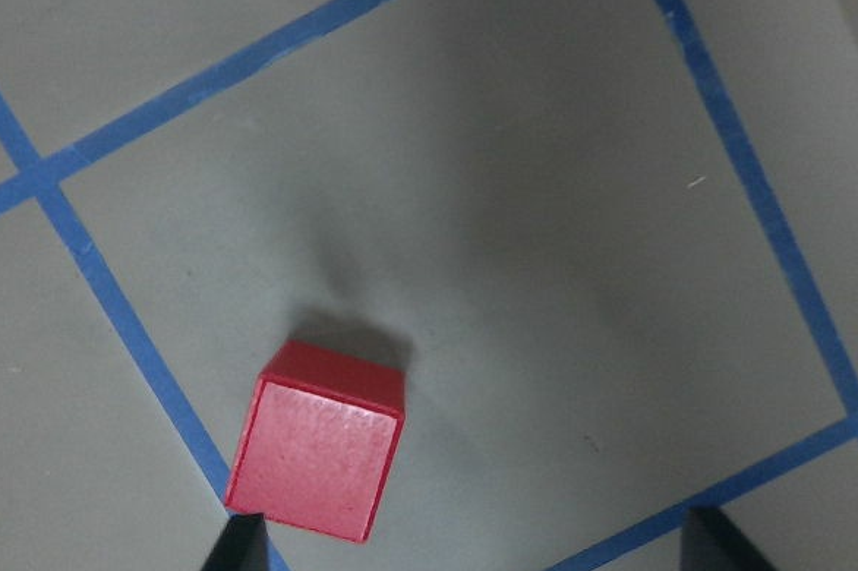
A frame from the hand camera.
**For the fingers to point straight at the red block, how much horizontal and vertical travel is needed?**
Left 1.7 inches and up 0.2 inches.

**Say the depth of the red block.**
8.7 inches.

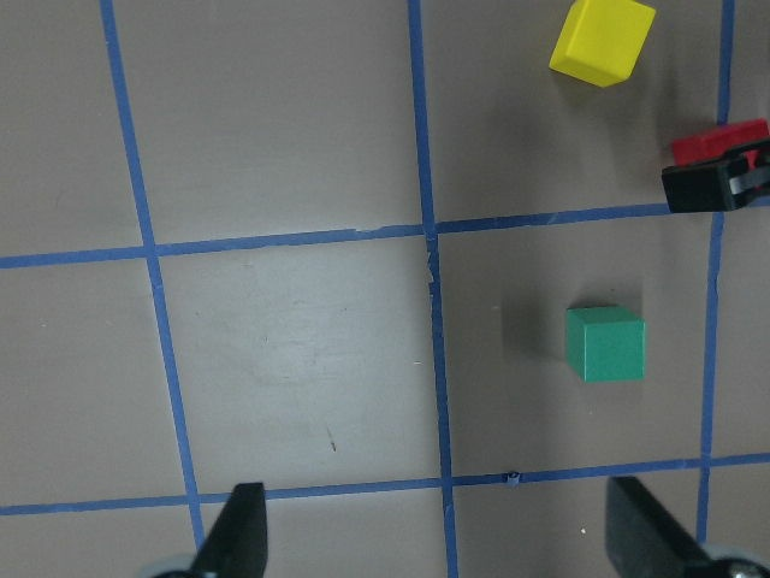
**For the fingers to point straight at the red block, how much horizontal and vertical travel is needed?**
Right 8.6 inches and up 5.3 inches.

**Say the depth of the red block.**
16.1 inches.

